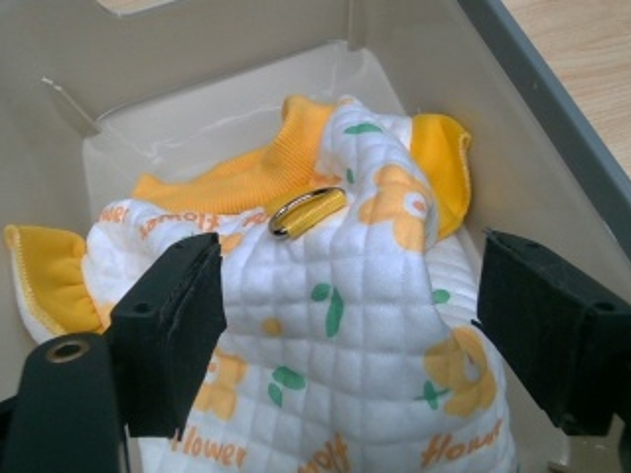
Of the point at (x=221, y=125) and the point at (x=369, y=428), the one farther from the camera is the point at (x=221, y=125).
Of the point at (x=312, y=284) and the point at (x=549, y=270), the one farther from the camera is the point at (x=312, y=284).
Of the crumpled quilted garment near (x=334, y=336) and the point at (x=160, y=196), the one farther from the camera is the point at (x=160, y=196).
The camera sees the point at (x=426, y=395) at a depth of 10.0 centimetres.
The point at (x=385, y=440) appears at a camera distance of 10.4 centimetres.
Taking depth into account, the point at (x=549, y=270) and the crumpled quilted garment near (x=334, y=336) are 5.4 centimetres apart.
The straight-line distance between the point at (x=221, y=125) and the point at (x=385, y=440) is 18.7 centimetres.
